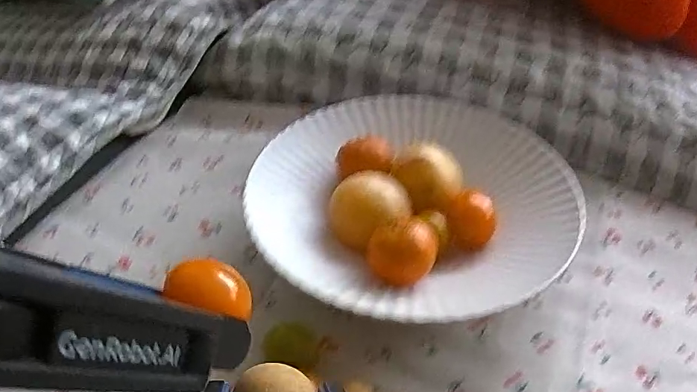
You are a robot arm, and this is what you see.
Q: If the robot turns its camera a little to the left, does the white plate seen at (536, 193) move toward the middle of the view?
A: No.
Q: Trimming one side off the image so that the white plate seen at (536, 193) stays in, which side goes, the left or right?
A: Left.
